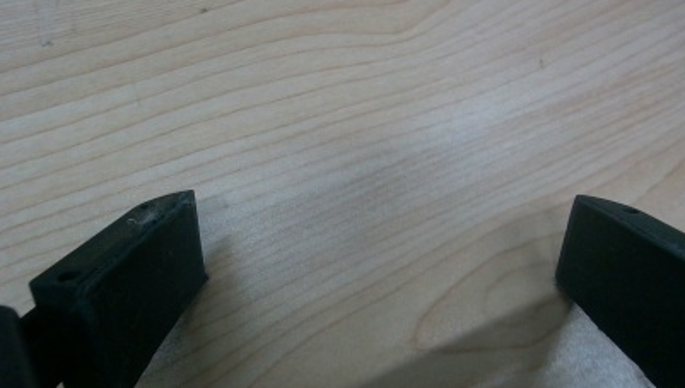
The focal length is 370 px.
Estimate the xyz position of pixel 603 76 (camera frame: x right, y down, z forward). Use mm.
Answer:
(88, -40, 124)

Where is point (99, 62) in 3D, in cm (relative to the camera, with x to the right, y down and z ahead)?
(-8.3, -4.5, 12.6)

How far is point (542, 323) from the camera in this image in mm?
90

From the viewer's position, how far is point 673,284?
0.196 feet

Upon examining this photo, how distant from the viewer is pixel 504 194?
105 mm

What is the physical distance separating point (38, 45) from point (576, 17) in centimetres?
19.3

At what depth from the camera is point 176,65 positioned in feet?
0.412

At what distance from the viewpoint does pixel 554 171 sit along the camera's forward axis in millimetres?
108

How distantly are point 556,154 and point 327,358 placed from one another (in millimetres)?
88

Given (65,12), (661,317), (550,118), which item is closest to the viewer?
(661,317)

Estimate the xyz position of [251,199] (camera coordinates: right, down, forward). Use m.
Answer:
(-0.025, 0.001, 0.105)

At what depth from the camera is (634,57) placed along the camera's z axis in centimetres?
12.7

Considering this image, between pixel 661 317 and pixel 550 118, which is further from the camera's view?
pixel 550 118

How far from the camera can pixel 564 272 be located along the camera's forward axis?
0.090m

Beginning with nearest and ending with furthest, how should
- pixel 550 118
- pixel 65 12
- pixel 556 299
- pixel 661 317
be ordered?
pixel 661 317
pixel 556 299
pixel 550 118
pixel 65 12

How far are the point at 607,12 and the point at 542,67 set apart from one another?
0.041 metres

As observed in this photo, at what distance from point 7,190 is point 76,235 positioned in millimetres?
27

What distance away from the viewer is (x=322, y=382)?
85 millimetres

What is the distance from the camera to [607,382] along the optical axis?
8.4 cm

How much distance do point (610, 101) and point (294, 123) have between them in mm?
102

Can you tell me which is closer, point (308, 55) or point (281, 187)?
point (281, 187)

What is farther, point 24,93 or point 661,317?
point 24,93

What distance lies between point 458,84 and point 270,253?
0.081 metres
